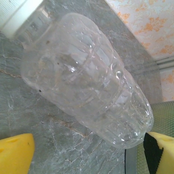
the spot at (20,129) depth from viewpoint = 10cm.
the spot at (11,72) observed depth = 10cm.
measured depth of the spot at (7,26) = 7cm.
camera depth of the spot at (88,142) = 15cm.
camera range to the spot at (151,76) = 39cm.
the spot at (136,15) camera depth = 33cm.
